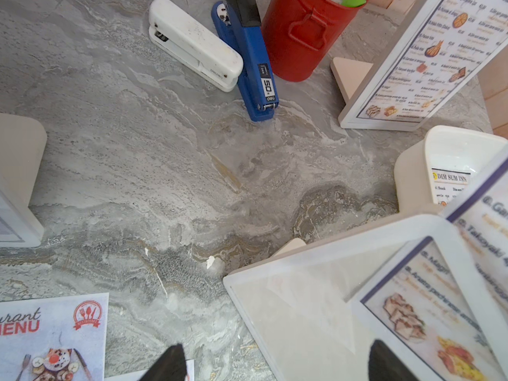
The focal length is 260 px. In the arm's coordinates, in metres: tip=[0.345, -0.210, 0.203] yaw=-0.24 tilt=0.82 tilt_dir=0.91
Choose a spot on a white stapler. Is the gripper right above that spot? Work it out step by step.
White stapler: pixel (180, 36)
Where the gripper would land: (202, 306)
Error right in the picture ~ -0.044 m
Error up in the picture ~ 0.251 m
Picture right, in the arm's axes = (cos(yaw), sin(yaw)) = (cos(-0.24), sin(-0.24)) = (0.971, -0.238)
Picture up, in the arm's axes = (-sin(yaw), cos(yaw)) = (0.238, 0.971)
Move = error right * picture right + error up * picture up = -0.044 * (0.971, -0.238) + 0.251 * (0.238, 0.971) = (0.017, 0.254) m
Goal = tip + move = (0.345, -0.210) + (0.017, 0.254) = (0.362, 0.044) m
Distance to move = sqrt(0.017**2 + 0.254**2) = 0.255 m
Lined up (within 0.02 m)? 0.255 >= 0.02, so no
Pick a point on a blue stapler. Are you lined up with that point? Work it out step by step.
Blue stapler: pixel (235, 13)
Where the gripper would land: (202, 306)
Error right in the picture ~ 0.009 m
Error up in the picture ~ 0.291 m
Picture right, in the arm's axes = (cos(yaw), sin(yaw)) = (cos(-0.24), sin(-0.24)) = (0.971, -0.238)
Picture up, in the arm's axes = (-sin(yaw), cos(yaw)) = (0.238, 0.971)
Move = error right * picture right + error up * picture up = 0.009 * (0.971, -0.238) + 0.291 * (0.238, 0.971) = (0.078, 0.280) m
Goal = tip + move = (0.345, -0.210) + (0.078, 0.280) = (0.423, 0.070) m
Distance to move = sqrt(0.078**2 + 0.280**2) = 0.291 m
Lined up (within 0.02 m)? 0.291 >= 0.02, so no
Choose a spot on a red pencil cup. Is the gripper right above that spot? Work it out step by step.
Red pencil cup: pixel (304, 21)
Where the gripper would land: (202, 306)
Error right in the picture ~ 0.071 m
Error up in the picture ~ 0.264 m
Picture right, in the arm's axes = (cos(yaw), sin(yaw)) = (cos(-0.24), sin(-0.24)) = (0.971, -0.238)
Picture up, in the arm's axes = (-sin(yaw), cos(yaw)) = (0.238, 0.971)
Move = error right * picture right + error up * picture up = 0.071 * (0.971, -0.238) + 0.264 * (0.238, 0.971) = (0.132, 0.239) m
Goal = tip + move = (0.345, -0.210) + (0.132, 0.239) = (0.477, 0.029) m
Distance to move = sqrt(0.132**2 + 0.239**2) = 0.273 m
Lined up (within 0.02 m)? 0.273 >= 0.02, so no
